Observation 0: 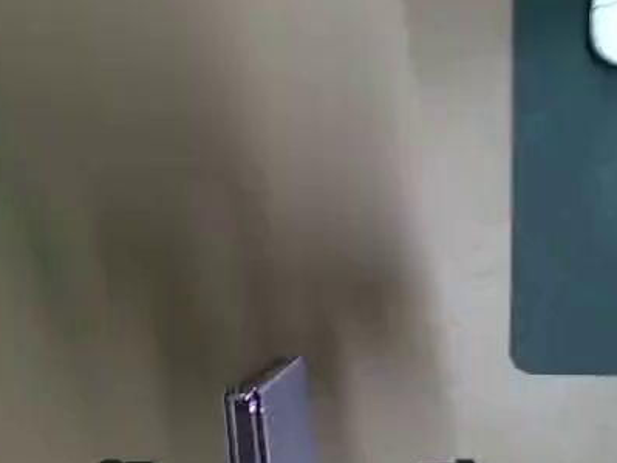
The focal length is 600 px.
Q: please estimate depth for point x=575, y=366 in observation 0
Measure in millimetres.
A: 276 mm
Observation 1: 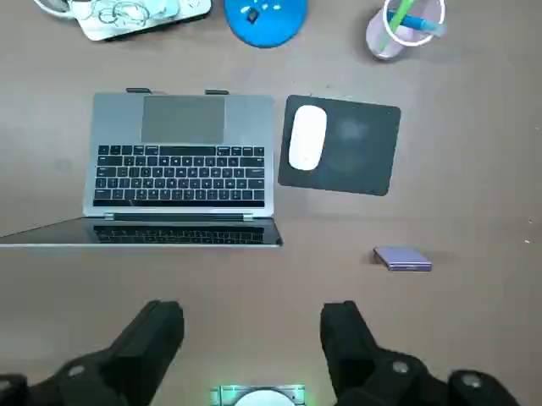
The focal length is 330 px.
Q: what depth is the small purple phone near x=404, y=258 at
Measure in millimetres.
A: 571 mm
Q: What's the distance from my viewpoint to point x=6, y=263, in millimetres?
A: 634 mm
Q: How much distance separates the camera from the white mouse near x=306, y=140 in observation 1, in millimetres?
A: 573 mm
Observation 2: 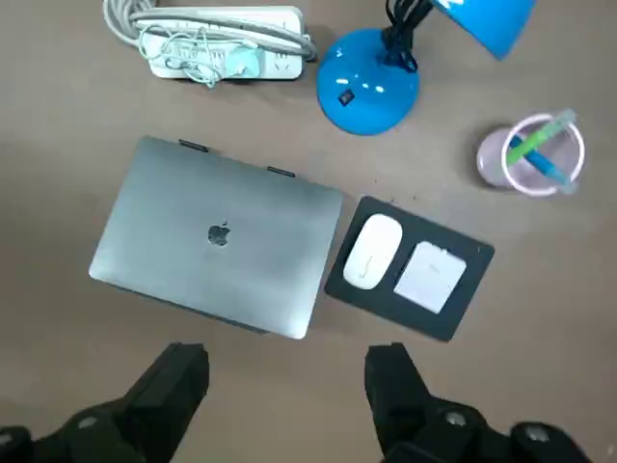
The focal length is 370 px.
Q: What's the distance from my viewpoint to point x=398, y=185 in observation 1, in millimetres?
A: 614 mm
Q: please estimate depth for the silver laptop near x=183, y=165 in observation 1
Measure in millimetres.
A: 537 mm
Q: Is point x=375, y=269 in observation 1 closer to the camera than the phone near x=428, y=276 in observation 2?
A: No
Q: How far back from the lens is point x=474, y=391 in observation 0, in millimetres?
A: 284 mm
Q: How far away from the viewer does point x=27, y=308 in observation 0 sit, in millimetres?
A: 328 mm
